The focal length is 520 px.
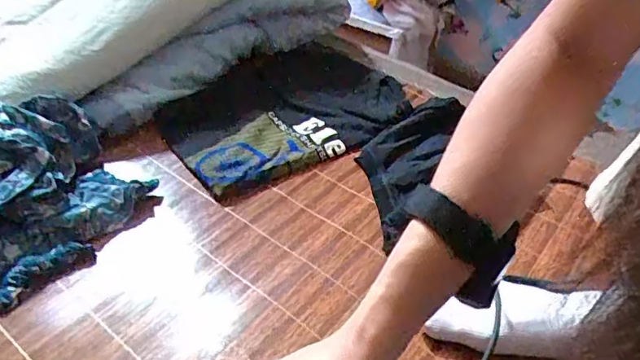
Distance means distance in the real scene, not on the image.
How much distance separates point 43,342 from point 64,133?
24.0 centimetres

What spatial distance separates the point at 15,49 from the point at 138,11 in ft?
0.498

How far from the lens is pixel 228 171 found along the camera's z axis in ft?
2.075

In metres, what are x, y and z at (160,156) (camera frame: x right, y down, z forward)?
(-0.202, -0.029, 0.663)

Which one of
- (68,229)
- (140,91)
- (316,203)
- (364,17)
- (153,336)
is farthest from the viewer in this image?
(364,17)

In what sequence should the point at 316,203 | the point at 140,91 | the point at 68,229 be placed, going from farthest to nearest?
the point at 140,91 → the point at 316,203 → the point at 68,229

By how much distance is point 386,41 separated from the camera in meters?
1.217

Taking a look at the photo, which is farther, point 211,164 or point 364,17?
point 364,17

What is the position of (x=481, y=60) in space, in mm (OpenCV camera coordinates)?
(385, -284, 1247)

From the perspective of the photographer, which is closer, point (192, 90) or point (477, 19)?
point (192, 90)

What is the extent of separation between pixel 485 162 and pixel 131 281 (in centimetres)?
36.6

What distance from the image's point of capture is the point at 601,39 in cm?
31.5

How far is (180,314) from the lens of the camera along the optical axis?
1.636 feet

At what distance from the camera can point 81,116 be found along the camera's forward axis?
2.024ft

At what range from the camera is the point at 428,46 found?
1213mm

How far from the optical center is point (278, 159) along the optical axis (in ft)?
2.114

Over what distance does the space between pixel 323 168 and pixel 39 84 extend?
1.185 ft

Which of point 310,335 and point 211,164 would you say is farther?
point 211,164

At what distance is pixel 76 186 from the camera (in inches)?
22.82

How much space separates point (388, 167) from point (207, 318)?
0.289m

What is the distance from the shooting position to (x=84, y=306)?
0.498 m

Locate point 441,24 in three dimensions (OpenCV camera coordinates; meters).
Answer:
(0.277, -0.355, 1.192)

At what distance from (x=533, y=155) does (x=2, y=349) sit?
1.547 ft
